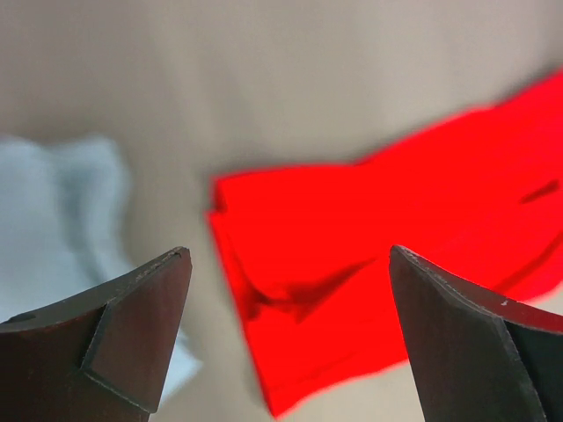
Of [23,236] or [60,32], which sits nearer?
[23,236]

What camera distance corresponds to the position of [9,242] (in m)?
0.180

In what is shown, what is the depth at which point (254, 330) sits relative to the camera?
27.1cm

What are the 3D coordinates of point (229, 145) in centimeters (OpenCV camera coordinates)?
(-4.2, -4.9, 25.5)

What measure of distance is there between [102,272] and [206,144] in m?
0.110

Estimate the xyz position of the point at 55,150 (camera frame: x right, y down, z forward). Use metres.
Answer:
(-0.141, -0.037, 0.208)

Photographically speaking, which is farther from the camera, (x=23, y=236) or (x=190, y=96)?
(x=190, y=96)

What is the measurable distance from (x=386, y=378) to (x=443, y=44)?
310 millimetres

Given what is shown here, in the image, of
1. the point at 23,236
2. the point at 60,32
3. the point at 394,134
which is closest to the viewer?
the point at 23,236

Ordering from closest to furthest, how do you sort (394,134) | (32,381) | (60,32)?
1. (32,381)
2. (60,32)
3. (394,134)

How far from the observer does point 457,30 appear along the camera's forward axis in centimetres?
29.7

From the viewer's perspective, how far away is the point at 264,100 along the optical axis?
258mm

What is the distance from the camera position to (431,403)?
105 millimetres

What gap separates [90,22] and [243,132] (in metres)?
0.120

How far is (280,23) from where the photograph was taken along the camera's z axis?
0.253 meters

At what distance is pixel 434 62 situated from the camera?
0.295 metres

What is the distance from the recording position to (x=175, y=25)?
9.19 inches

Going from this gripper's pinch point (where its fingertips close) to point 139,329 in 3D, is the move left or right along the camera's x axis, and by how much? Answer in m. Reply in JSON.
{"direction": "left", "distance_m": 0.044}

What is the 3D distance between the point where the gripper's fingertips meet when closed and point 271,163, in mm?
130

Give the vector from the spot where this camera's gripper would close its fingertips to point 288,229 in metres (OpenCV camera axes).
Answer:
(0.001, -0.006, 0.120)

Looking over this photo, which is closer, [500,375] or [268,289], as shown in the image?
[500,375]

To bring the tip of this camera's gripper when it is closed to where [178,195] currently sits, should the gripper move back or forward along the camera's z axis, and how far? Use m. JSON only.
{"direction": "forward", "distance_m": 0.100}

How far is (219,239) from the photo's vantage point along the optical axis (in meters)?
0.256

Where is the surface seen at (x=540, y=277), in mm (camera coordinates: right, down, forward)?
(263, 68, 351)

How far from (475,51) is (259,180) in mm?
230

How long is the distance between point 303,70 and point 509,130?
0.207 m

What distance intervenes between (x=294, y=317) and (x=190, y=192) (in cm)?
12.9
